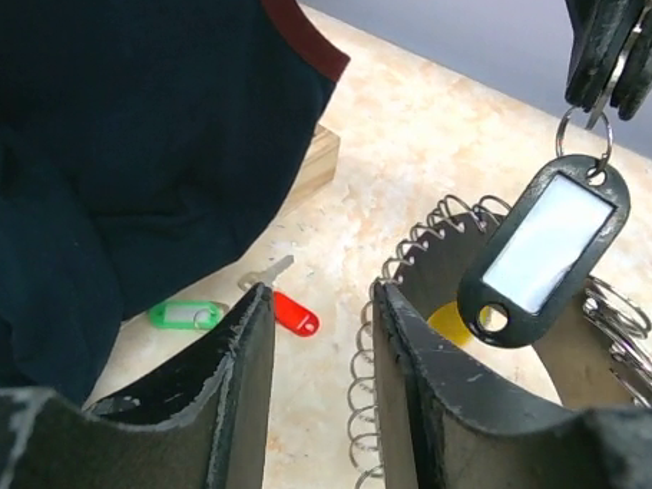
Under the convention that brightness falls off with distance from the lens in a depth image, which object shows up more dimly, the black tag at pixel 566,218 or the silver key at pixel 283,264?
The silver key

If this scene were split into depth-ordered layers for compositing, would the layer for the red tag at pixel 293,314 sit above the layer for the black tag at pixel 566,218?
No

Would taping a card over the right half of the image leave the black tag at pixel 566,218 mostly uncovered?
No

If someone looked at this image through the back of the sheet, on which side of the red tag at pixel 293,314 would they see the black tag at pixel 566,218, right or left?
Left

